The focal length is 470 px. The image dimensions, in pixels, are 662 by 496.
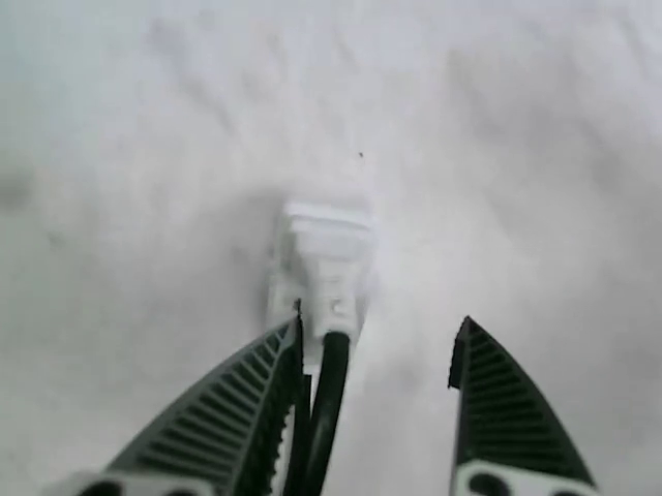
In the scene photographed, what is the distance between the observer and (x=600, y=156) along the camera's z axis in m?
0.147

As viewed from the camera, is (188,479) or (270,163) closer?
(188,479)

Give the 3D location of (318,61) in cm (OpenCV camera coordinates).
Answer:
(-0.4, -5.7, 14.3)

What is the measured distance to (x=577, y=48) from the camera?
0.461ft

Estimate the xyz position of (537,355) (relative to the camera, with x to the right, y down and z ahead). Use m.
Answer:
(0.071, 0.037, 0.161)

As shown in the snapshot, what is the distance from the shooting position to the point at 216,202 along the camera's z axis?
15.2 cm

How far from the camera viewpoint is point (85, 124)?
148 millimetres

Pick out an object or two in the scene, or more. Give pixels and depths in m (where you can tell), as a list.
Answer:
- table [125,155]: 0.149 m
- white plug [322,259]

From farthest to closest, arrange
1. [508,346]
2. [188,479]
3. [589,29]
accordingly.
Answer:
1. [508,346]
2. [589,29]
3. [188,479]

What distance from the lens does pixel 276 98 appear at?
14.5cm

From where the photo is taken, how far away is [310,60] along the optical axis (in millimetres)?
143

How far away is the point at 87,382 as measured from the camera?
0.545 ft

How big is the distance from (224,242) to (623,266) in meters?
0.131

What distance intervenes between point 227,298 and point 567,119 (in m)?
0.123

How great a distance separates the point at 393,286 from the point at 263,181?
55 mm

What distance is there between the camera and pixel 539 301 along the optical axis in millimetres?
157

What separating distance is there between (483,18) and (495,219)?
0.061 m

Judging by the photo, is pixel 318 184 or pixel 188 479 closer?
pixel 188 479
